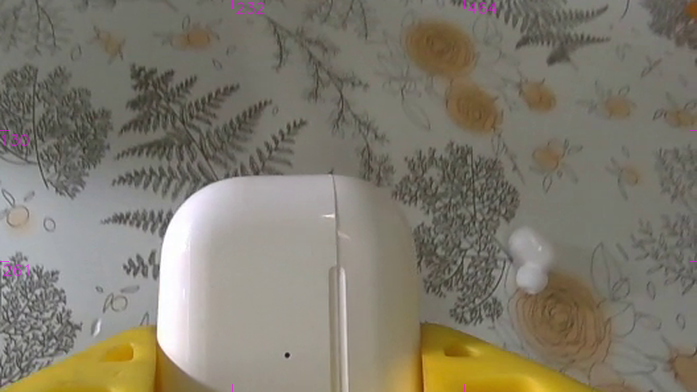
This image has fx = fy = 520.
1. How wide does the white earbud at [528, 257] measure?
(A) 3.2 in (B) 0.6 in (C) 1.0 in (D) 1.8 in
B
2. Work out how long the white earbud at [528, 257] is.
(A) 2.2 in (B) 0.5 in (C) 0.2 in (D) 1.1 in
D
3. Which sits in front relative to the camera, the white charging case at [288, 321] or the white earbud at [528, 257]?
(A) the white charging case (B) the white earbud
A
